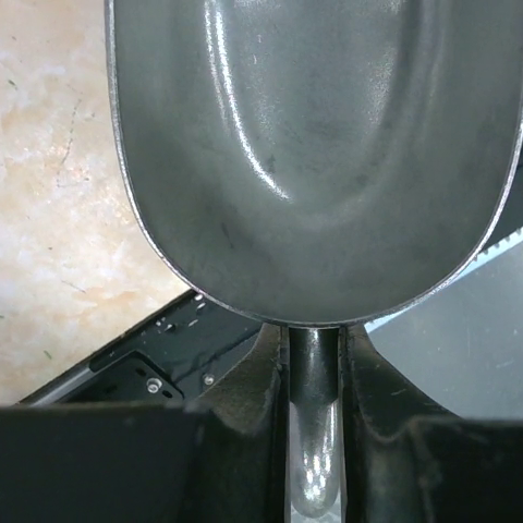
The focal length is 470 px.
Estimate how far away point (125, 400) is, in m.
0.440
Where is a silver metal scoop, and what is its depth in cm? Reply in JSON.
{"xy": [319, 117], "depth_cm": 12.4}
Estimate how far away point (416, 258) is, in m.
0.116
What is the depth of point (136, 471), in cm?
3.8
